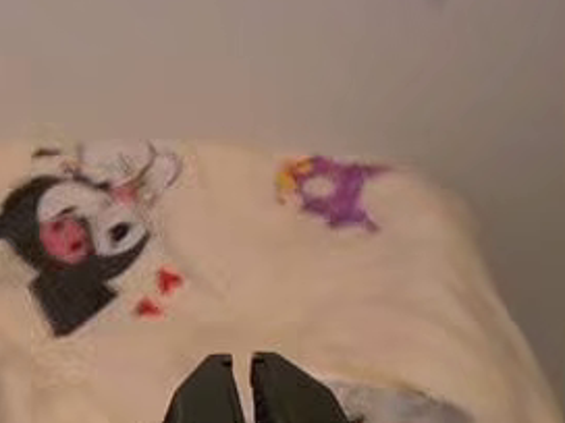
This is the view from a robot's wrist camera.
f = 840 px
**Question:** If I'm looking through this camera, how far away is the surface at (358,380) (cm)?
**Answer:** Estimated at 53.4 cm.

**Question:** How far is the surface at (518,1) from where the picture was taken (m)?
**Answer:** Approximately 0.860 m.

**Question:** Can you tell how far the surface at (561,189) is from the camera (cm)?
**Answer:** Around 95.7 cm.

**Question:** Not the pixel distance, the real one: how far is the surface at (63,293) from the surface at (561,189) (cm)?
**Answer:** The distance is about 56.8 cm.

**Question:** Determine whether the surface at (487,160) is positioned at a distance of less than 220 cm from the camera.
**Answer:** yes

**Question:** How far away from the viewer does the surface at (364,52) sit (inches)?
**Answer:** I'd estimate 33.7 in.

